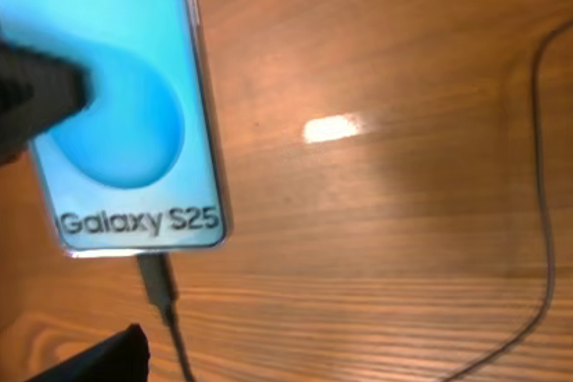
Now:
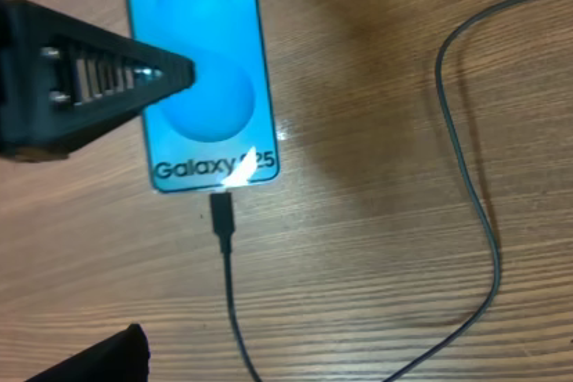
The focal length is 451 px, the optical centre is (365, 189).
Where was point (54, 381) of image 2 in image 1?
on the gripper
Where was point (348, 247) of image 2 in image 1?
[432, 243]
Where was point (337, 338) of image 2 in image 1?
[411, 333]
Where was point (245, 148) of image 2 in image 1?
moved
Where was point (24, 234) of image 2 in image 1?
hidden
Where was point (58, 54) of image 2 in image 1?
moved
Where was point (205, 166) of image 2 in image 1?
moved
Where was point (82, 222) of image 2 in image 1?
hidden
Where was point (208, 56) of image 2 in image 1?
moved
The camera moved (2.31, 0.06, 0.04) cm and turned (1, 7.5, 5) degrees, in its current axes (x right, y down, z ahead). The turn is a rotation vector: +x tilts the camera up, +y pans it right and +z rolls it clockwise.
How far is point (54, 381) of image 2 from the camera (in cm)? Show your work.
Match in image 1: it moves with the camera, so can't triangulate
Depth ≈ 6.8 cm
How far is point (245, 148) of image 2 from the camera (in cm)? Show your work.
Match in image 1: it moved, so can't triangulate
Depth ≈ 25.0 cm
